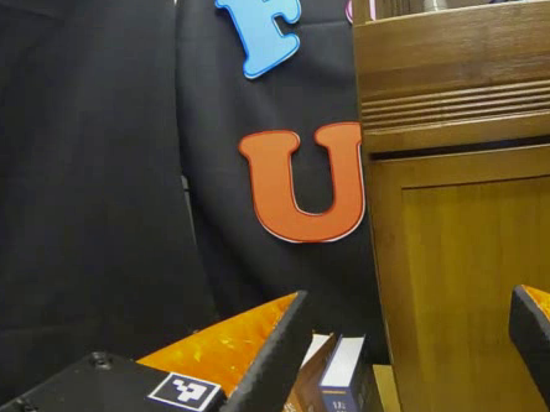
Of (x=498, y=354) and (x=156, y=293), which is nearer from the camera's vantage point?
(x=498, y=354)

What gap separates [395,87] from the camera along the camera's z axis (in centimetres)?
32.0

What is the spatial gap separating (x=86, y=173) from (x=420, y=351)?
666mm

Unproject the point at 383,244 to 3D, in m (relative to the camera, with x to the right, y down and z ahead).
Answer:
(0.099, 0.043, 0.364)

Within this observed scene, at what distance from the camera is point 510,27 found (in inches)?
10.29

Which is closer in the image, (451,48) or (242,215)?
(451,48)

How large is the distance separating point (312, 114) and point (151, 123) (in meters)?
0.363

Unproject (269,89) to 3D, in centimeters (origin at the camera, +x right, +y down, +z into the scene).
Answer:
(-2.0, -28.2, 83.5)

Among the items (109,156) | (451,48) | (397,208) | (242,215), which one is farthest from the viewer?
(242,215)

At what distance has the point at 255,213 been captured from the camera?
2.936 ft

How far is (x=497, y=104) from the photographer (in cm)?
28.1

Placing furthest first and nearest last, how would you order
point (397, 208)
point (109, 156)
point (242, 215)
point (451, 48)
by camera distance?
point (242, 215), point (109, 156), point (397, 208), point (451, 48)

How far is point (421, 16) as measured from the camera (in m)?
0.300

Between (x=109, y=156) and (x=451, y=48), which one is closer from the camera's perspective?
(x=451, y=48)

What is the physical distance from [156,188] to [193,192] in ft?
0.371

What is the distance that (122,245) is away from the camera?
0.786m

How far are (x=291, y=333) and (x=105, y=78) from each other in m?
0.786

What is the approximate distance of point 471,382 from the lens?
1.228ft

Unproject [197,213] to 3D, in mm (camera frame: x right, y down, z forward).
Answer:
(-190, 26, 960)

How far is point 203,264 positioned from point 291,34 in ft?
2.157

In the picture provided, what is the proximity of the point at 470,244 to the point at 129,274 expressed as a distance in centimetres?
68.4

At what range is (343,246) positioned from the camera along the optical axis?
82.6 centimetres

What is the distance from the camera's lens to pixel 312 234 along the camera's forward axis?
0.848 metres
